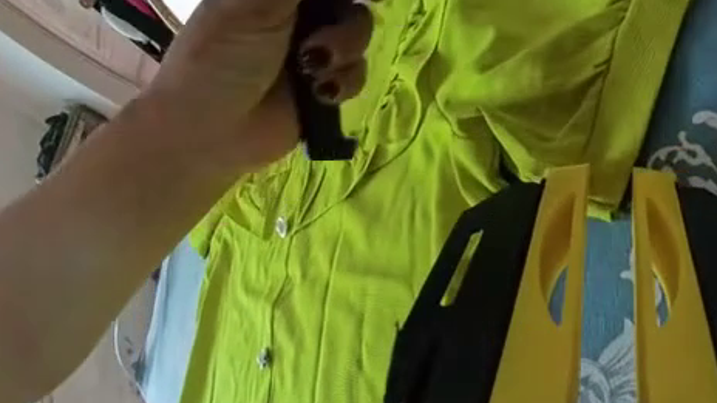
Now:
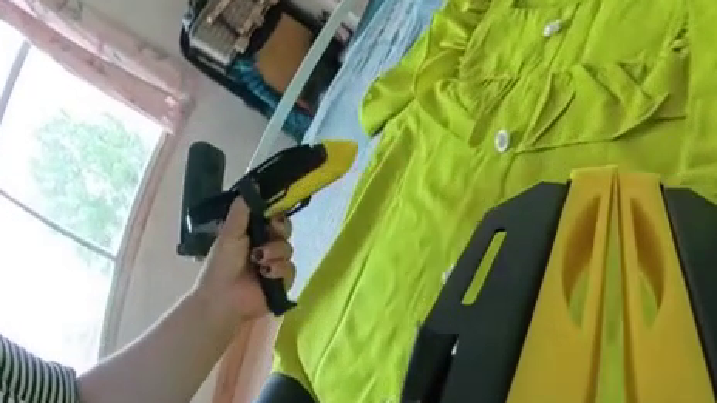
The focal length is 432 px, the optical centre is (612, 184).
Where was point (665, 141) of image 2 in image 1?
[378, 188]
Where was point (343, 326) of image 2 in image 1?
out of view
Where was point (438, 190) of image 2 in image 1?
[249, 288]
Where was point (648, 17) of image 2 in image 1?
[370, 85]
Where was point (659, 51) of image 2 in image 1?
[373, 114]
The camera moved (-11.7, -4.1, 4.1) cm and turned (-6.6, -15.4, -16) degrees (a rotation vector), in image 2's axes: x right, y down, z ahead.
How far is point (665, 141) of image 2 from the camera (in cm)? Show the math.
In image 1: (378, 188)
Lens distortion: too large to triangulate
Estimated depth ≈ 29.1 cm
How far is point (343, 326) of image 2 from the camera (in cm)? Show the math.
In image 1: out of view, so can't triangulate
Estimated depth ≈ 43.9 cm
